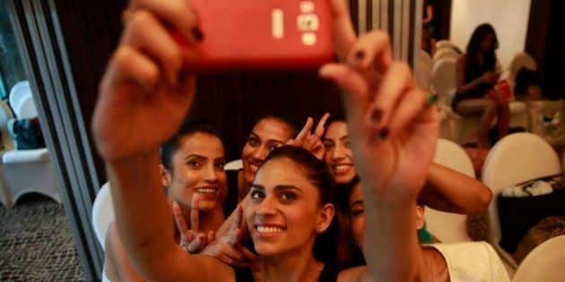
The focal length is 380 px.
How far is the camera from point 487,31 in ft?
10.2

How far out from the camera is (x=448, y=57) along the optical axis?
137 inches

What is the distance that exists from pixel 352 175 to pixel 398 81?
0.67 m

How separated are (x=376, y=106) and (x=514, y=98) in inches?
138

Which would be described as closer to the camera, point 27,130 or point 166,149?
point 166,149

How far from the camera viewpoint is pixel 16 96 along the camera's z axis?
10.8ft

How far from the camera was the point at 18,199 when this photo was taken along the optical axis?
2.89 m

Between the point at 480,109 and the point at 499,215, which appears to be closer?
the point at 499,215

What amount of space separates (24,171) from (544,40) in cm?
463

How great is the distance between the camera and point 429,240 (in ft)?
3.49

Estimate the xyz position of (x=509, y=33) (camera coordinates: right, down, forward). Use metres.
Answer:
(2.59, -1.22, 4.31)

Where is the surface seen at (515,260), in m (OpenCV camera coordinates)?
(0.84, 0.43, 1.36)

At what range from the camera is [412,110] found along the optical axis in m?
0.39

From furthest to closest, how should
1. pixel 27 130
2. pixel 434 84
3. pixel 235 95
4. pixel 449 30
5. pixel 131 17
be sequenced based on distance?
pixel 449 30, pixel 434 84, pixel 27 130, pixel 235 95, pixel 131 17

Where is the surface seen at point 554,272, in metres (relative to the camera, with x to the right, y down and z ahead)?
(0.64, 0.31, 0.90)

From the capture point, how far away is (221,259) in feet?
2.62

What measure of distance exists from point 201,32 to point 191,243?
601 mm

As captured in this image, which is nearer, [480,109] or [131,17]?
[131,17]

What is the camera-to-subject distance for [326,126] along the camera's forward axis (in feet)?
4.16

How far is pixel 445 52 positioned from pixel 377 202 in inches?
148

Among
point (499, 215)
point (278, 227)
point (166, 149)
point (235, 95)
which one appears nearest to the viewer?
point (278, 227)

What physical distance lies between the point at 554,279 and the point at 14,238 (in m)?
2.81

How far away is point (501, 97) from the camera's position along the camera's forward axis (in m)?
2.95
